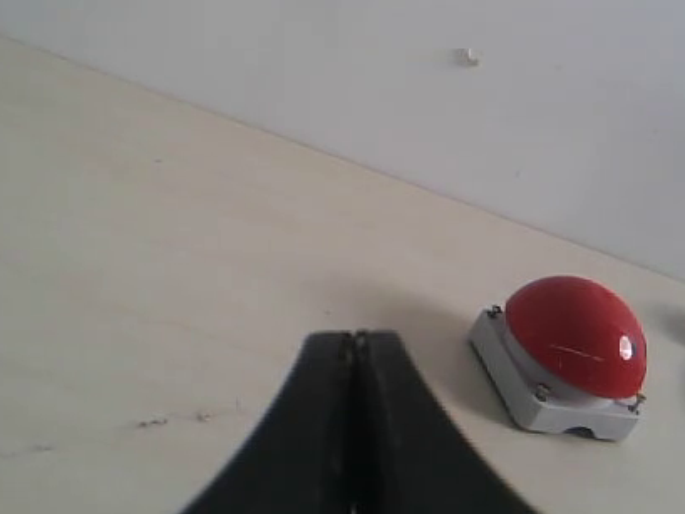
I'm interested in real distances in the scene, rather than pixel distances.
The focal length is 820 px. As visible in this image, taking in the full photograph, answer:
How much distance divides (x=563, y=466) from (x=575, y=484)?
0.013m

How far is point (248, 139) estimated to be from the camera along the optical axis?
0.660 meters

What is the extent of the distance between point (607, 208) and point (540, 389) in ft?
0.941

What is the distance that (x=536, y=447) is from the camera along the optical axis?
1.570 ft

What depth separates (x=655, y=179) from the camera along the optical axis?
696 mm

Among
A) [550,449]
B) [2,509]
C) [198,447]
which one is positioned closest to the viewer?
[2,509]

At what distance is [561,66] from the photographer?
0.637m

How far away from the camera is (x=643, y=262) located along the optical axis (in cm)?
74.7

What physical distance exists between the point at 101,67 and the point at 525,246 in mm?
376

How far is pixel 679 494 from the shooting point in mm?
494

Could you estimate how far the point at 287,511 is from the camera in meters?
0.075

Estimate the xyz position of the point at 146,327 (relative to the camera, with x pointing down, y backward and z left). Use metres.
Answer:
(0.036, -0.433, 0.101)

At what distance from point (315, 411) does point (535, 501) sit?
378mm

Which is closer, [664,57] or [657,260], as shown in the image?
[664,57]

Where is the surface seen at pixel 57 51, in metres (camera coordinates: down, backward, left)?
(-0.163, -0.642, 0.225)

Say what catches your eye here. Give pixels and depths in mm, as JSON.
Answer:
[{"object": "red button", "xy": [578, 335], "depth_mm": 476}]

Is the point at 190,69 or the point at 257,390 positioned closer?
the point at 257,390

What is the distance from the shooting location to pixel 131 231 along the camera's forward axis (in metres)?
0.496
